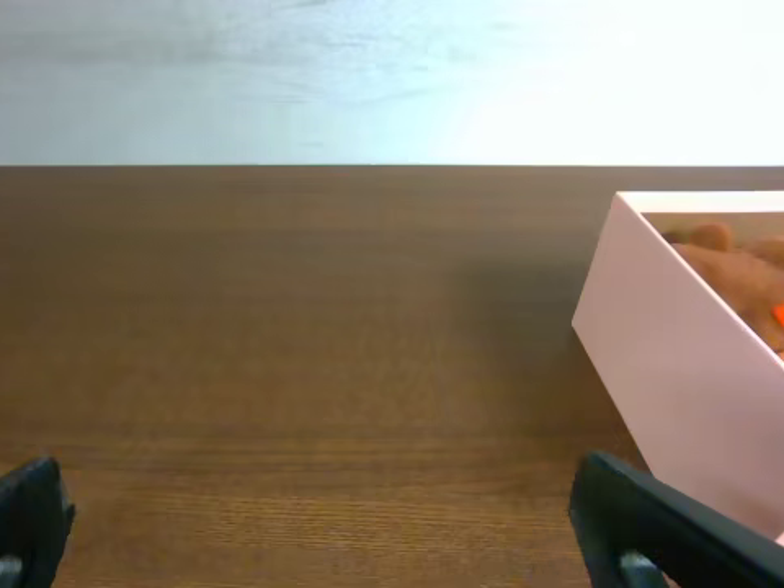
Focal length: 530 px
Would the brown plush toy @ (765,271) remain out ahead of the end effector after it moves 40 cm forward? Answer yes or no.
No

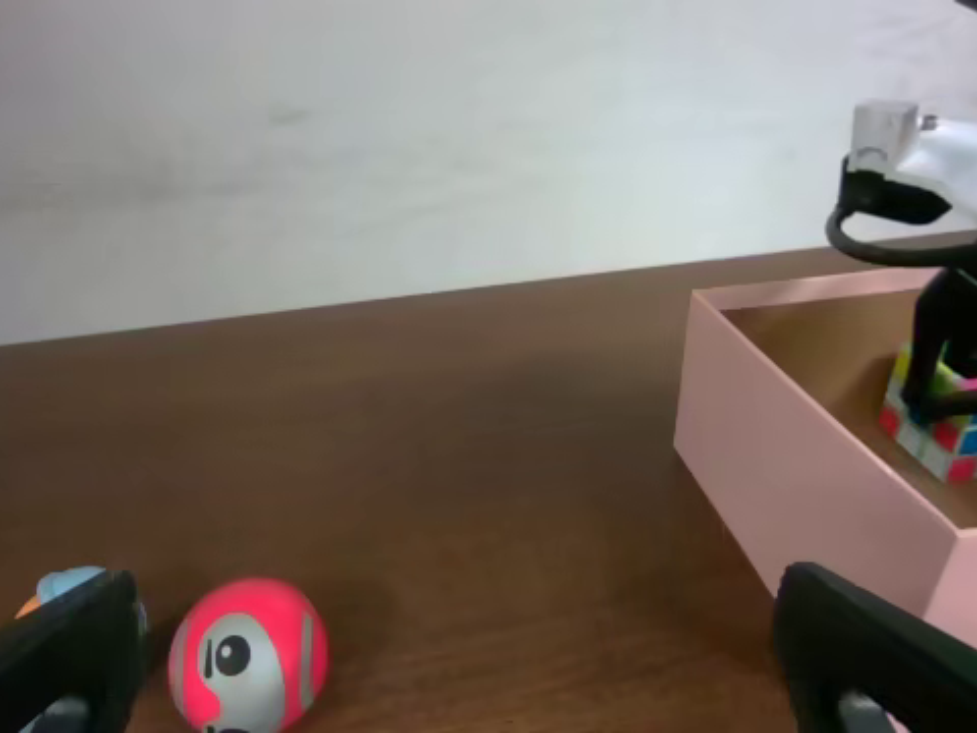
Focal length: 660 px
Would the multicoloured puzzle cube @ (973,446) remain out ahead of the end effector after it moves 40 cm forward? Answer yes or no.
No

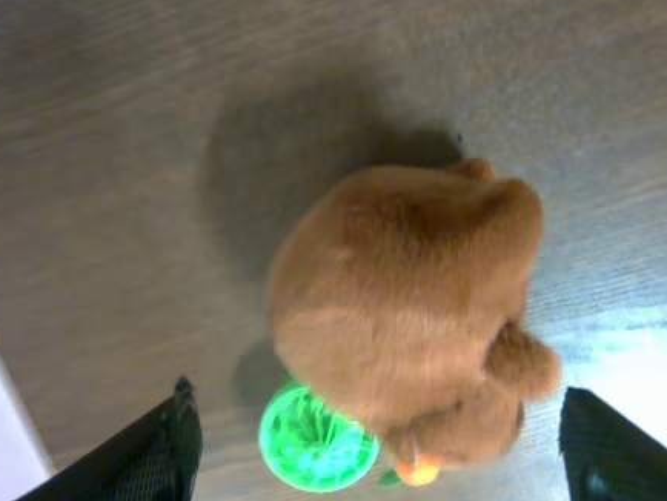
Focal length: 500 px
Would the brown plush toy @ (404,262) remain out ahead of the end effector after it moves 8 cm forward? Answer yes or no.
No

